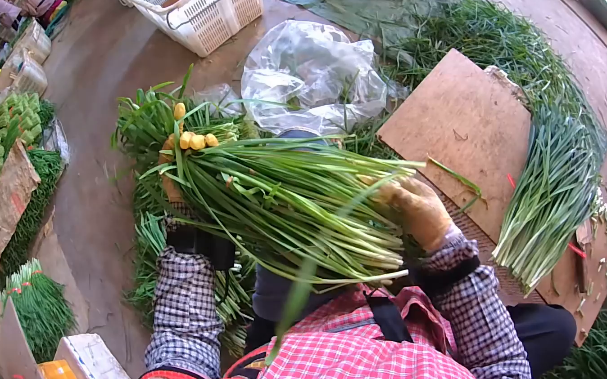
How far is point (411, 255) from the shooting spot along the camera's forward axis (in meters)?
0.403

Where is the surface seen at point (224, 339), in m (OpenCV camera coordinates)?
(-0.248, 0.462, 0.740)

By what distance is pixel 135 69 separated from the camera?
123.5 centimetres

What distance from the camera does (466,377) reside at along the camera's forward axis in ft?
0.618

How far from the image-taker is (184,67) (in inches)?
45.76

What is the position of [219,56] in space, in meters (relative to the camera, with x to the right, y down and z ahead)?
(-0.384, -0.615, 1.126)

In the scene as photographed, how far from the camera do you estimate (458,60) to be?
0.541 m

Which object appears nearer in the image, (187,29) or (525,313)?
(525,313)

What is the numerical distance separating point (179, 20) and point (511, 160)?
1132 millimetres

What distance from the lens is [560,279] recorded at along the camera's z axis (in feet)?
1.275

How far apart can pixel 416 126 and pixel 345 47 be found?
56.5 cm

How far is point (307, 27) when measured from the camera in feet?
3.007

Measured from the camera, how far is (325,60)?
1016mm

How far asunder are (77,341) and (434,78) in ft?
4.876

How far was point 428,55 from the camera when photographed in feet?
3.208

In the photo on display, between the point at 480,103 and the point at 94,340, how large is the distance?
158.5 cm

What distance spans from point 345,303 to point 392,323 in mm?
113

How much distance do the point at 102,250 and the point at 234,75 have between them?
0.954 metres

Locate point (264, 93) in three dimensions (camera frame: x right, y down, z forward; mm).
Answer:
(-121, -299, 820)
